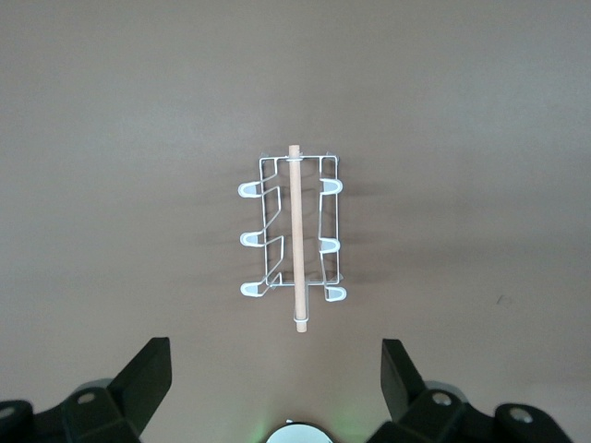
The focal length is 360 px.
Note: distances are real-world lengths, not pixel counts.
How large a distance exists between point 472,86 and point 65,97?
0.693 meters

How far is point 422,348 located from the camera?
67.6 centimetres

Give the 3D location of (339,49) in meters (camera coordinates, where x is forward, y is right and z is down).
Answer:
(0.586, 0.067, -0.290)

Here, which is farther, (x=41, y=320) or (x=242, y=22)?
(x=41, y=320)

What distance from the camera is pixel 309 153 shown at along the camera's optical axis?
2.029 ft

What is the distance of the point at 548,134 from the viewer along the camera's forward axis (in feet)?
1.965

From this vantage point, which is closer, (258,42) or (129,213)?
(258,42)

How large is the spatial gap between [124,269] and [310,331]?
1.212 ft

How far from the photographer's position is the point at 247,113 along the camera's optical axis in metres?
0.610

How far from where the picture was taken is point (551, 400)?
686mm

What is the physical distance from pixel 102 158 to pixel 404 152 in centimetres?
53.0

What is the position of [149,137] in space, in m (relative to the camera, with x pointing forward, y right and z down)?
(0.623, -0.261, -0.153)

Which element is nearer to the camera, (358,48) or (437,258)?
(358,48)

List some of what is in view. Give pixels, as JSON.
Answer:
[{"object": "cup holder", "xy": [293, 233]}]

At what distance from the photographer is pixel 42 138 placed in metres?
0.628

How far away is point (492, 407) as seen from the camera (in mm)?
693

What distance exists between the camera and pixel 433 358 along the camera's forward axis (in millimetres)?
678

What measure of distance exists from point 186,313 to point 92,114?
393mm
